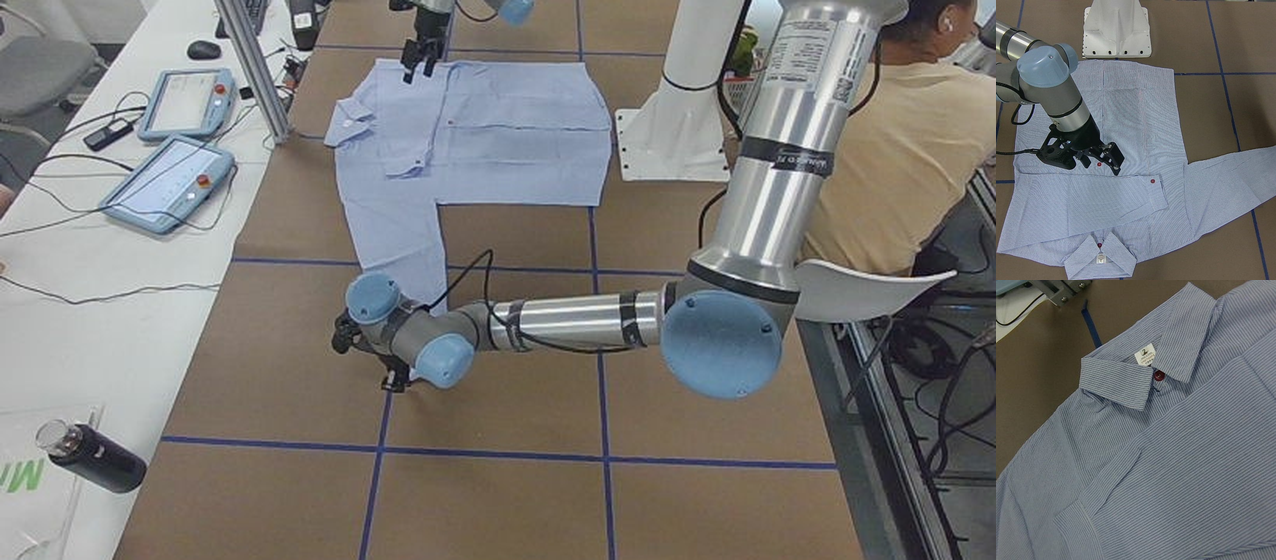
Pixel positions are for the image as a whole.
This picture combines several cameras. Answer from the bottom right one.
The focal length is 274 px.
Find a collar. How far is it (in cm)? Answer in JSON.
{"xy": [1144, 369], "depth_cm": 32.5}
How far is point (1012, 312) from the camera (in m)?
0.61
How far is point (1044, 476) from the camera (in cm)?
37.5
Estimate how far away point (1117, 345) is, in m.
0.35
